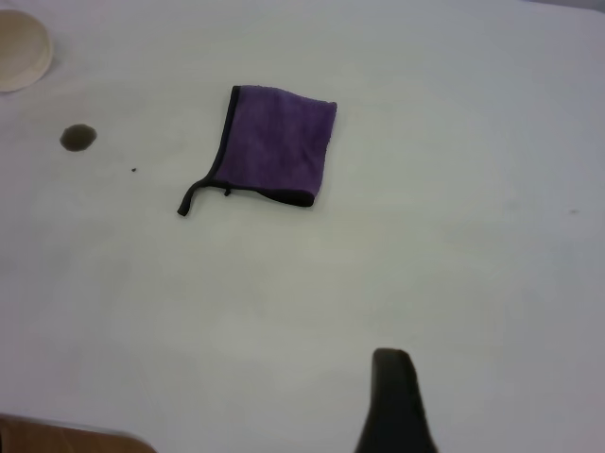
> I'm about to grab the stain located at <78, 137>. How wide is it in mm?
32
